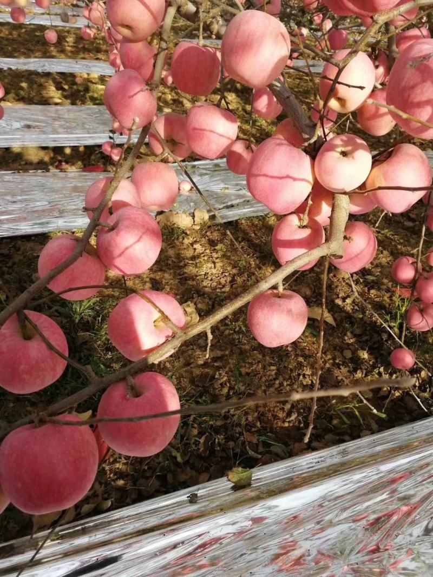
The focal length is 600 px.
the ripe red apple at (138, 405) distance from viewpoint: 58.1 cm
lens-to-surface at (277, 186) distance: 66.1 cm
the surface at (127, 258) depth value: 69.0 cm
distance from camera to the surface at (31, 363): 60.8 cm
